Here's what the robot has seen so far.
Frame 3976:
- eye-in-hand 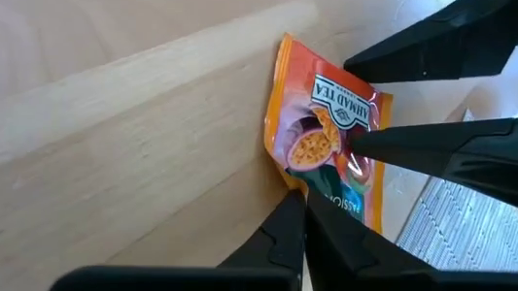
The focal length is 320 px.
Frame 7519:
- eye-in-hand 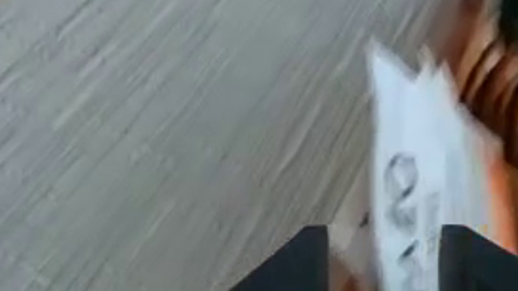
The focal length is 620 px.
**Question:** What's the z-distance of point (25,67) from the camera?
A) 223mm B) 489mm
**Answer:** A)

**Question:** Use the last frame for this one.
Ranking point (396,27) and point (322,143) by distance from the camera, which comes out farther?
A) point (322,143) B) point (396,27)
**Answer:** B)

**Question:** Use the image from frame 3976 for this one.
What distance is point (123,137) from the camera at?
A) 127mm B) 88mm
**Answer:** B)

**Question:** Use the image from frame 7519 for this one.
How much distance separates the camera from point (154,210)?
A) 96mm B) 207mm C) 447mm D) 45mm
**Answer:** B)

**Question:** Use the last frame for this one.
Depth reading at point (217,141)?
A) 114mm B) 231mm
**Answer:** B)

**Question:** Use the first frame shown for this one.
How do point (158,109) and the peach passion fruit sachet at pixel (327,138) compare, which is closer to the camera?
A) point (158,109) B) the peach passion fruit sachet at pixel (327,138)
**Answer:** A)

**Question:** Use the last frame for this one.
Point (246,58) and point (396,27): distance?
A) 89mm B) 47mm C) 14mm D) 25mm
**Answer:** A)

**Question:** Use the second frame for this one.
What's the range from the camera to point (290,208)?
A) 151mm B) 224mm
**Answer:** B)

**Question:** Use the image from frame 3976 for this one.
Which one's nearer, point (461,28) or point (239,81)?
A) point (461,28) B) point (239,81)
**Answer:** B)

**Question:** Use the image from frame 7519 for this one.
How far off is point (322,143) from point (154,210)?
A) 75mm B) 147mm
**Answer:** A)

